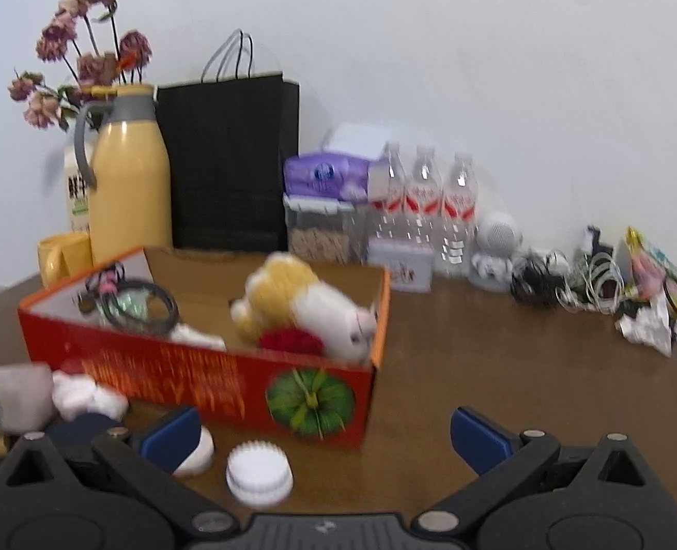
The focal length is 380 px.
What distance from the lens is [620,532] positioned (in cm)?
3.9

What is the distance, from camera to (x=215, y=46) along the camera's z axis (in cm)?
64.0

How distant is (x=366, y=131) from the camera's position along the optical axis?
0.600m

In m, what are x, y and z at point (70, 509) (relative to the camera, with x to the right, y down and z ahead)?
(-0.046, 0.039, 0.044)

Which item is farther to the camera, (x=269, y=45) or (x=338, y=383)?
(x=269, y=45)

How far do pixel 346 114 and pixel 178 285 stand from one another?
413 mm

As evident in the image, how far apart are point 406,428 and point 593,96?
698 mm

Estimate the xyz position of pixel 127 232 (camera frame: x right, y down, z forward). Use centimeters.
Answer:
(-30.9, -6.9, 50.6)

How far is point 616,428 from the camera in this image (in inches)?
10.51

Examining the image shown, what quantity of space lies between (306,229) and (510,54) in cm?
49.6

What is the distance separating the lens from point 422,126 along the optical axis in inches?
25.05

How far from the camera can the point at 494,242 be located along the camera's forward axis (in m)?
0.615

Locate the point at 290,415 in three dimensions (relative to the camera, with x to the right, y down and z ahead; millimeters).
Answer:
(-32, 93, 243)

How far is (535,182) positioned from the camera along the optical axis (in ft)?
2.068

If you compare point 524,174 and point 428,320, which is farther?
point 524,174

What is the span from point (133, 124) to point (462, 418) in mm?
571

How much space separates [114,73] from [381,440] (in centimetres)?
67.2

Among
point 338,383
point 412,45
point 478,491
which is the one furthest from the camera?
point 412,45

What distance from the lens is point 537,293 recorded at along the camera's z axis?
0.596 meters

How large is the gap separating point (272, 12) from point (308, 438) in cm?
72.5

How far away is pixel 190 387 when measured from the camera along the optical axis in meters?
0.249

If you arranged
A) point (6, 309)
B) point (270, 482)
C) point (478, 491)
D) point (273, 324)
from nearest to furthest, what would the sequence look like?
point (478, 491) < point (270, 482) < point (273, 324) < point (6, 309)

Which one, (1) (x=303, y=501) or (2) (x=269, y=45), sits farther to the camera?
(2) (x=269, y=45)
